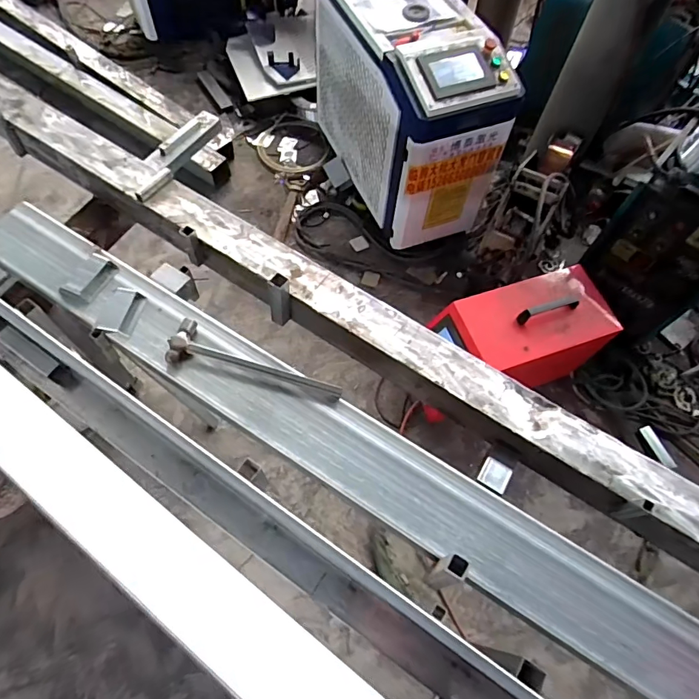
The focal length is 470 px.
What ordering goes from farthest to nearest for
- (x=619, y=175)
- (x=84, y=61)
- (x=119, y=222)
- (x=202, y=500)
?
1. (x=84, y=61)
2. (x=619, y=175)
3. (x=119, y=222)
4. (x=202, y=500)

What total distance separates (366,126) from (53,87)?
1656 millimetres

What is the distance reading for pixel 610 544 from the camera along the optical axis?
1.45 meters

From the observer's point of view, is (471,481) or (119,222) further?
(119,222)

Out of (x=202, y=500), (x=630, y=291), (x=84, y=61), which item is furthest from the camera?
(x=84, y=61)

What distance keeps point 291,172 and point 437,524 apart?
1.76 metres

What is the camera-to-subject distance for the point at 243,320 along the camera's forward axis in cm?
176.0

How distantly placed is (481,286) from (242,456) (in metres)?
1.04

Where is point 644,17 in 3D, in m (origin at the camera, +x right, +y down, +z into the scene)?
(0.820, -0.925, 1.319)

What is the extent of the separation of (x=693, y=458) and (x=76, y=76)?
2933mm

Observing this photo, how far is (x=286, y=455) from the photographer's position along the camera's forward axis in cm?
85.1

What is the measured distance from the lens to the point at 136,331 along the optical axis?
3.132 feet

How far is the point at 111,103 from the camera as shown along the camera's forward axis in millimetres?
2072

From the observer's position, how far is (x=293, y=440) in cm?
85.4

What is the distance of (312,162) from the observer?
7.092ft

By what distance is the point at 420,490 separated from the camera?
0.83 meters

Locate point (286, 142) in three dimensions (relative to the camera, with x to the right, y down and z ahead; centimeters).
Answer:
(-29.1, -95.2, 218.3)

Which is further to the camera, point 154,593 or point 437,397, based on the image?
point 437,397

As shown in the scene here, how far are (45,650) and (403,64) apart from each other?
191.7cm

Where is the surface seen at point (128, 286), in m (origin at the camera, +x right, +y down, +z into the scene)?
(-0.457, -0.130, 0.981)

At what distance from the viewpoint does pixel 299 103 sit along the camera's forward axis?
86.02 inches

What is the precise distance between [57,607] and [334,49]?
199.0 centimetres

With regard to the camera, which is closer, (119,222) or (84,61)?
(119,222)
